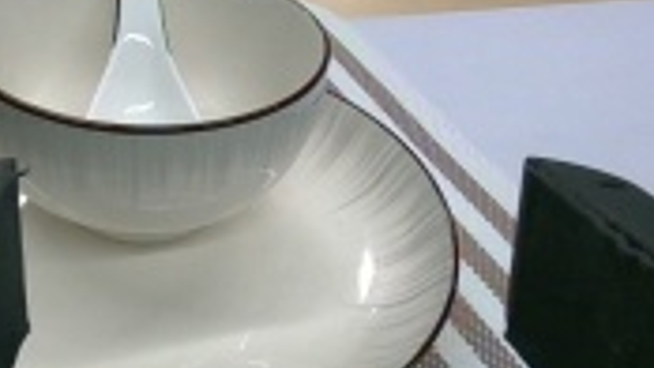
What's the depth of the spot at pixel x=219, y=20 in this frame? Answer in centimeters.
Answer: about 28.9 cm
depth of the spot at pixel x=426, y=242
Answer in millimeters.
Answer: about 262 mm
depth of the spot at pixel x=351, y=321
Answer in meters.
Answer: about 0.254 m
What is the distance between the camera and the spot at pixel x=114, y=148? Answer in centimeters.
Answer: about 20.4 cm
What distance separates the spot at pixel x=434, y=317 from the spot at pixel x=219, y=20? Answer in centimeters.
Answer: about 13.0 cm
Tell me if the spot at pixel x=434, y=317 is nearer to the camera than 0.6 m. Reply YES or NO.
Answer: YES
